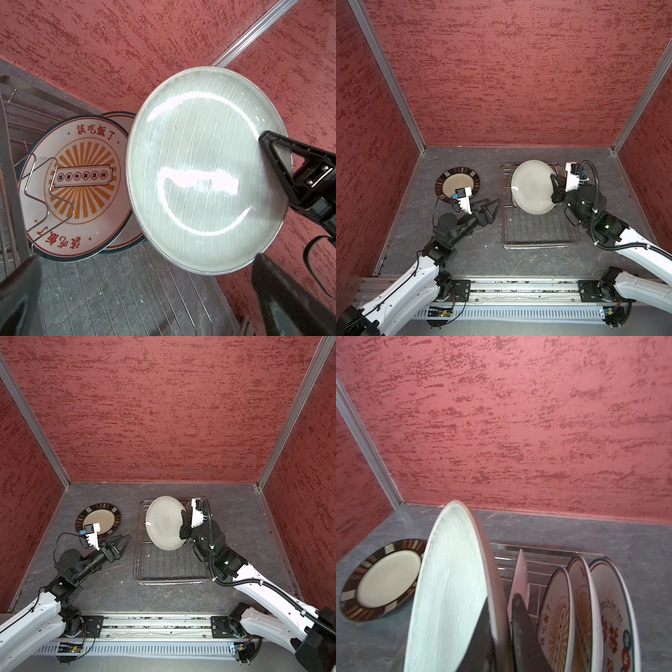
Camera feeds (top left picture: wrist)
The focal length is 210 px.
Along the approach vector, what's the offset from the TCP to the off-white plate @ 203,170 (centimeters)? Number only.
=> 14.4
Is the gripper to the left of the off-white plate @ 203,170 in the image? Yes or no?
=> yes
